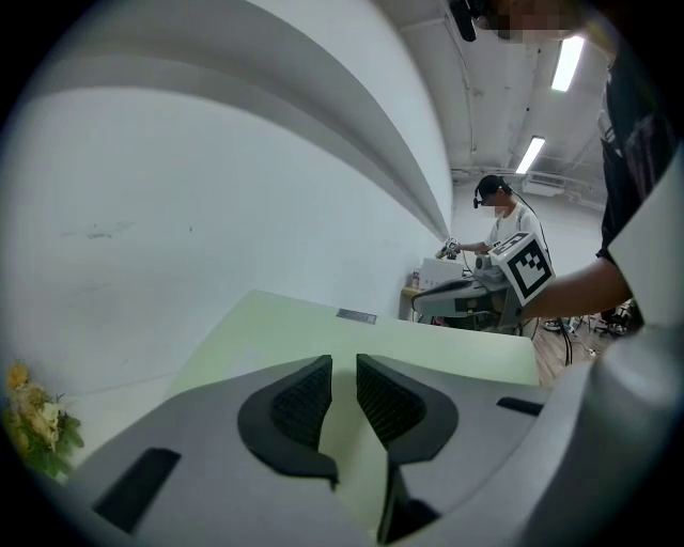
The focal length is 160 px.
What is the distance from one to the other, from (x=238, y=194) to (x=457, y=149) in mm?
4018

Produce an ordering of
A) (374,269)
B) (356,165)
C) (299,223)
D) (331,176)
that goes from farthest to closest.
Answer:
(374,269) → (356,165) → (331,176) → (299,223)

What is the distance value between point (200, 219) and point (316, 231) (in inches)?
11.96

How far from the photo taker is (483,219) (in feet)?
10.57

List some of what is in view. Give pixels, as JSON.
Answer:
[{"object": "broad green sheet", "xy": [322, 342]}]

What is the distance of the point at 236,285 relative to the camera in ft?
1.03

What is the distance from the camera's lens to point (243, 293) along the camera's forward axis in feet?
1.07

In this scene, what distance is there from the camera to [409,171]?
2.597ft

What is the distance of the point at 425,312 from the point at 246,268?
358 mm

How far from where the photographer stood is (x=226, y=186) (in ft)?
0.86

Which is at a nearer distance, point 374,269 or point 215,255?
point 215,255

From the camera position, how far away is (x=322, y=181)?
1.492 feet

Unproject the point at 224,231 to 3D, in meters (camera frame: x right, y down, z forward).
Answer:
(-0.240, -0.087, 0.279)

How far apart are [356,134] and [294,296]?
2.156ft

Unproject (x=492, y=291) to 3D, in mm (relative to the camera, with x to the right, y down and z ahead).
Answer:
(185, 21, 158)

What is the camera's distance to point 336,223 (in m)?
0.54

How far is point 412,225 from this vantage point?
1.22 metres

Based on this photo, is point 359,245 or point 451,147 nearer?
point 359,245
